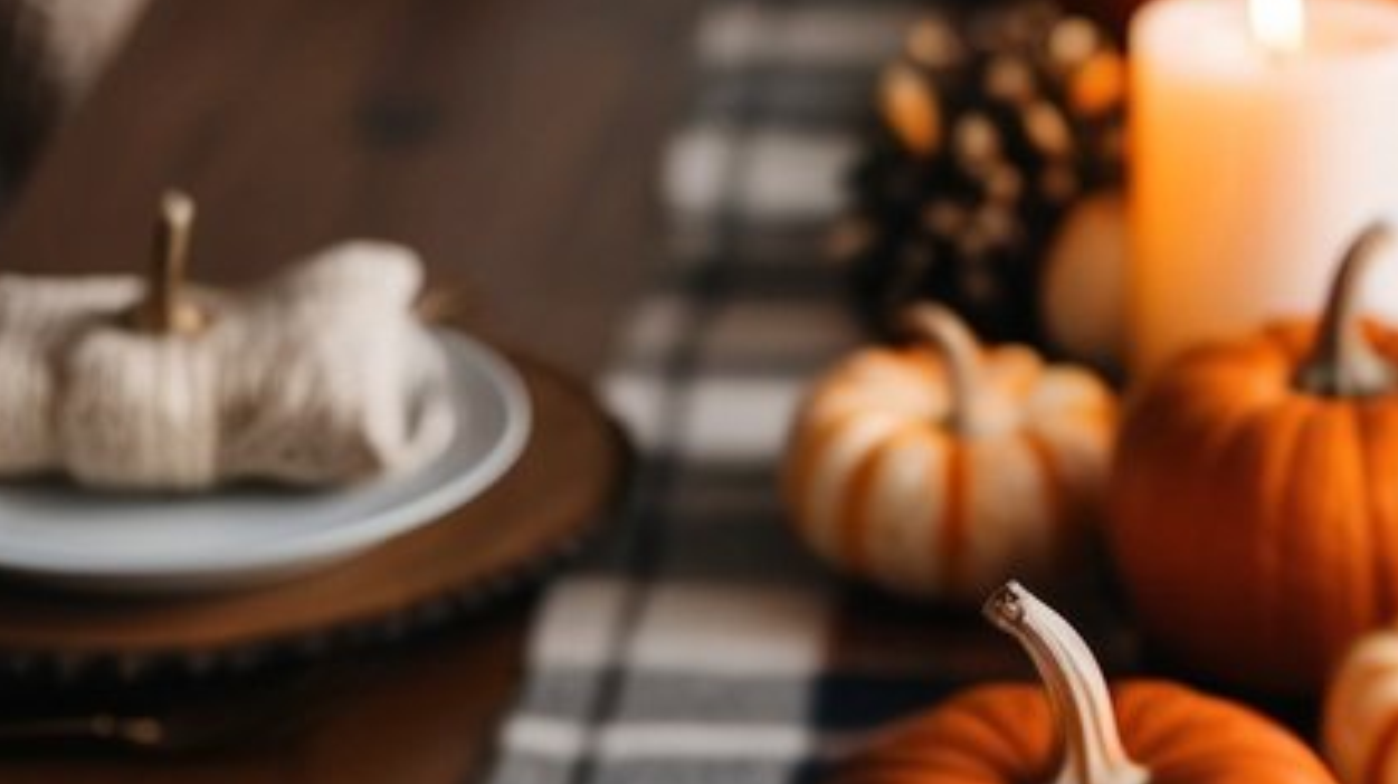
> how long is the pinecone actually, not in the image
0.10m.
> Work out how far the pinecone is from the camera's viewpoint.
1.77m.
